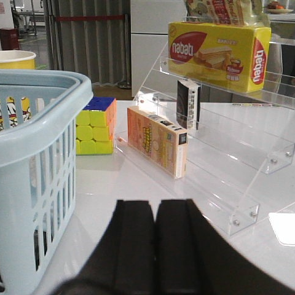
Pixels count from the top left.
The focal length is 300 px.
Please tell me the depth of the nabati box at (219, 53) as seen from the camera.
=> Roughly 18.3 inches.
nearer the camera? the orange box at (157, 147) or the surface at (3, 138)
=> The surface at (3, 138).
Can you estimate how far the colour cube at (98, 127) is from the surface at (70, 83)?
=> Roughly 7.6 inches.
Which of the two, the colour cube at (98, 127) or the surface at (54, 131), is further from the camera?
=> The colour cube at (98, 127).
